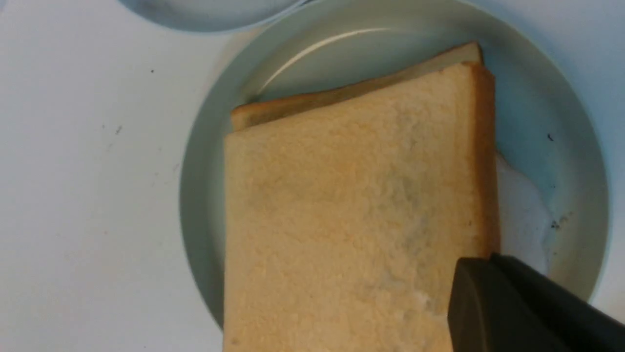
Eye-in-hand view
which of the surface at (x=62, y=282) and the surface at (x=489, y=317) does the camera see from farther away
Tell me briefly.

The farther one is the surface at (x=62, y=282).

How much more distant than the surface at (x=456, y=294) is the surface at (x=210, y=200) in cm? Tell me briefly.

Approximately 11.7 centimetres.

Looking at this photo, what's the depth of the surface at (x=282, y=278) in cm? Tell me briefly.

Maybe 17.6 centimetres.

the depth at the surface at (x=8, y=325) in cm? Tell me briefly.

I'd estimate 30.1 centimetres.

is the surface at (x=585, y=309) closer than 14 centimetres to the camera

yes

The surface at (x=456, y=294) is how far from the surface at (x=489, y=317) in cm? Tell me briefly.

2.2 centimetres or so.

